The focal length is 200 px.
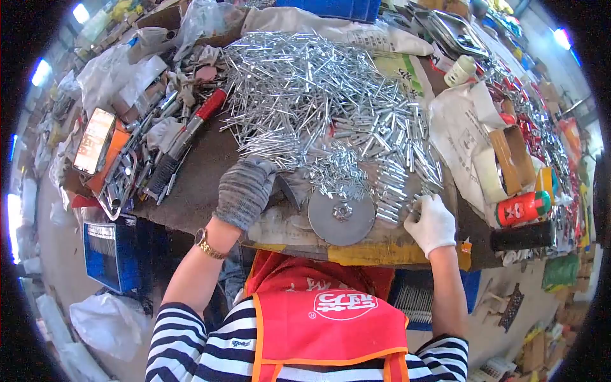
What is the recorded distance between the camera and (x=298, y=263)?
0.429 metres

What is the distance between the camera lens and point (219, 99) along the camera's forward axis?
0.382m

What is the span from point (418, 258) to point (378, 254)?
9.5cm

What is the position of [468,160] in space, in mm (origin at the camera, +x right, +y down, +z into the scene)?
(438, -108, 410)

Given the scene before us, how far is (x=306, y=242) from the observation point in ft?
1.165

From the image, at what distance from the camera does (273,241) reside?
0.353 metres

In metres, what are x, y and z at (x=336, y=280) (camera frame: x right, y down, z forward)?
(0.055, 0.175, 0.394)

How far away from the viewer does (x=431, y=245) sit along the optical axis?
28.8cm

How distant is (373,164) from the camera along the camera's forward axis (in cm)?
39.9

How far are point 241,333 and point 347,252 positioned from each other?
23.5 cm

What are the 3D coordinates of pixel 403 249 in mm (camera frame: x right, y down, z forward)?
(190, 104, 363)

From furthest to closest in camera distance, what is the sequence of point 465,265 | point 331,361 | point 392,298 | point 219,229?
point 392,298 → point 465,265 → point 219,229 → point 331,361

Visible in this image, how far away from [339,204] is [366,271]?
218 mm

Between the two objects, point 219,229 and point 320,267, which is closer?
point 219,229

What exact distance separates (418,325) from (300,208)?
641 millimetres

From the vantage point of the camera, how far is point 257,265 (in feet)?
1.450

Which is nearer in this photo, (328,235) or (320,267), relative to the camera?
(328,235)

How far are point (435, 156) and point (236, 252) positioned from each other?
1.830ft

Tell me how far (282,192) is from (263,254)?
7.57 inches

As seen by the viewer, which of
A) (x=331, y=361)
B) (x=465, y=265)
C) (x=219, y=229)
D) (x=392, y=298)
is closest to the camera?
(x=331, y=361)

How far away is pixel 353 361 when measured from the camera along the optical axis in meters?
0.157

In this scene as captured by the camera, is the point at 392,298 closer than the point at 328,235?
No

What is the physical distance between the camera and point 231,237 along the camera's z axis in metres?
0.279
